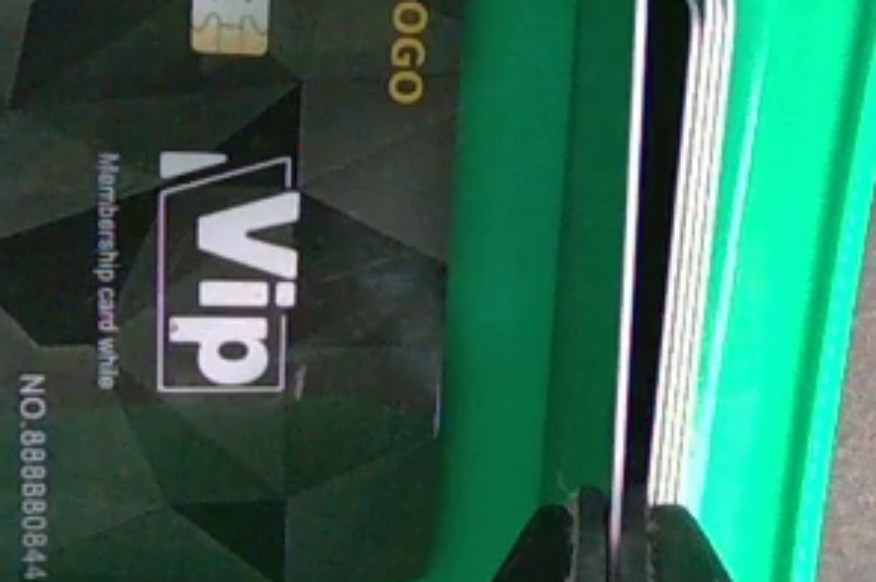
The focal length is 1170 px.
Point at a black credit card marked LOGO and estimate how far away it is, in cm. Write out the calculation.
Position in the image: (230, 256)
Edge pixels: (228, 170), (228, 390)
Span in the image = 390 - 170 = 220 px
True span ≈ 2.6 cm
Distance = focal length · true span / span in the image = 1170 · 2.6 / 220 = 13.8 cm
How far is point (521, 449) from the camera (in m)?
0.130
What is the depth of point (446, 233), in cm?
13.5
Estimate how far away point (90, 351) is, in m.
0.132
